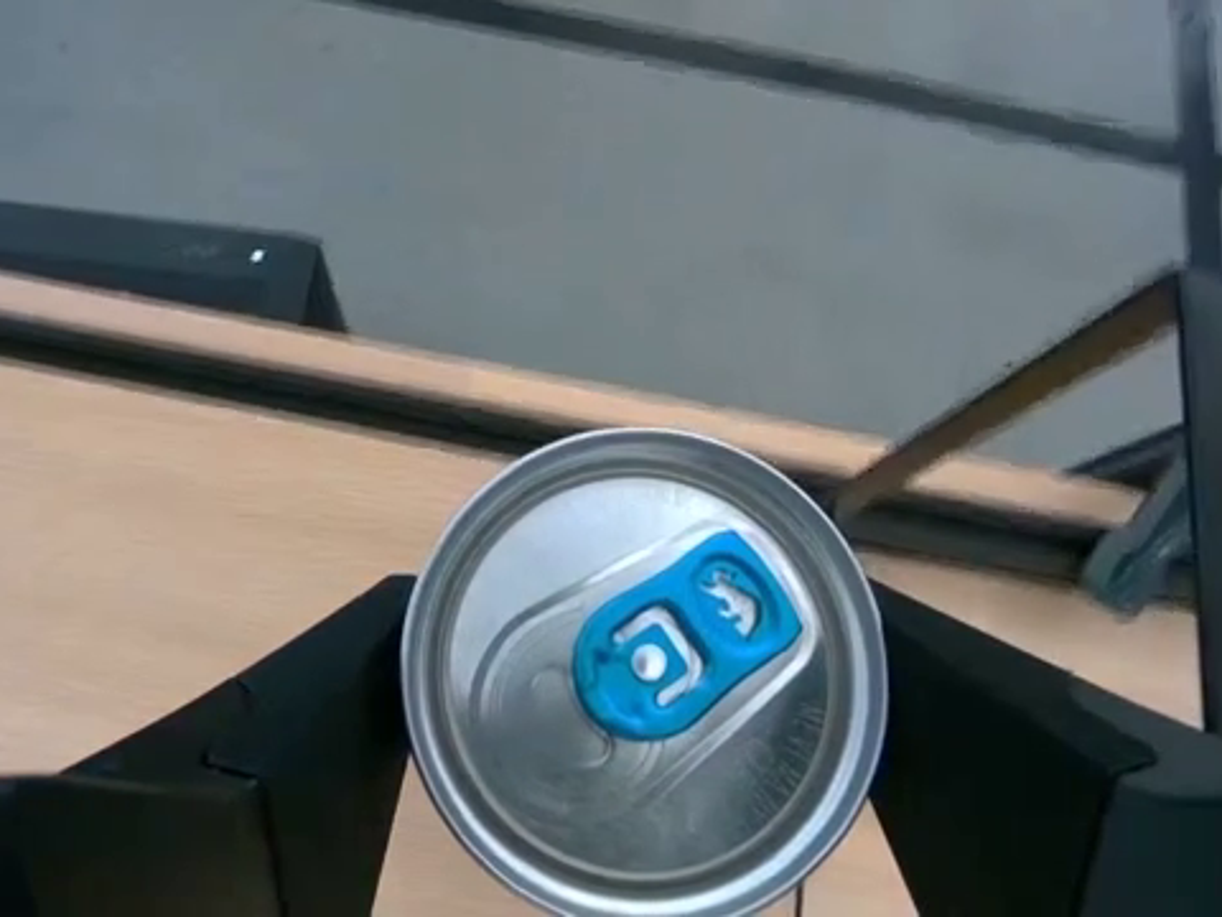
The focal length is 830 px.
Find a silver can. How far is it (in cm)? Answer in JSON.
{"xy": [645, 650], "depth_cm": 9.0}
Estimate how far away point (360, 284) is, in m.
1.222
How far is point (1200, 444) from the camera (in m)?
0.110
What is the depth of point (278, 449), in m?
0.242
